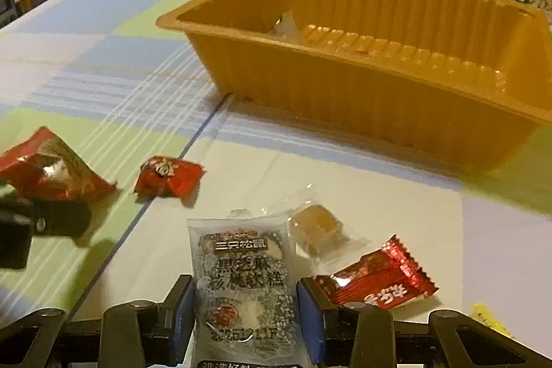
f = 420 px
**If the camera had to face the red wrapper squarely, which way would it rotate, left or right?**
right

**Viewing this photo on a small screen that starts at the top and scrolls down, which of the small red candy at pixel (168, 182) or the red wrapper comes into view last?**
the red wrapper

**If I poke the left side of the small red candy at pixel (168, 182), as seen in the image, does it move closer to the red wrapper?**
yes

